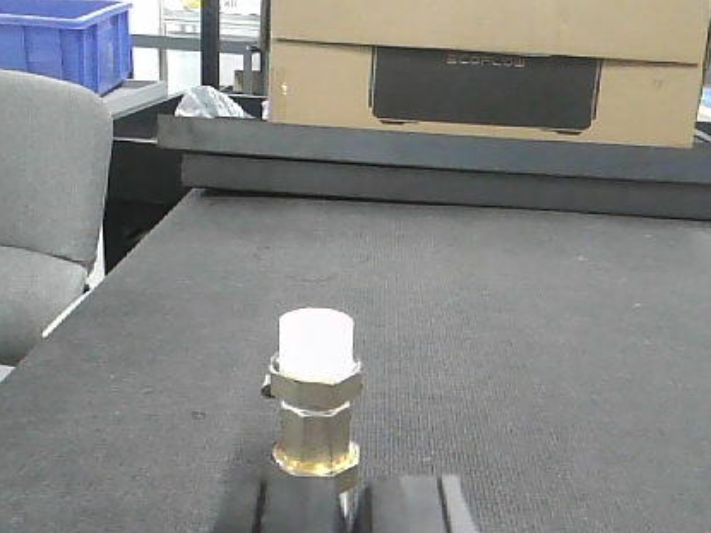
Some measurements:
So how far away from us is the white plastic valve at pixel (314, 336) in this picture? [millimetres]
It's 363 mm away.
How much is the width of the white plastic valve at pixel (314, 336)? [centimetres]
I'd say 3.2 cm.
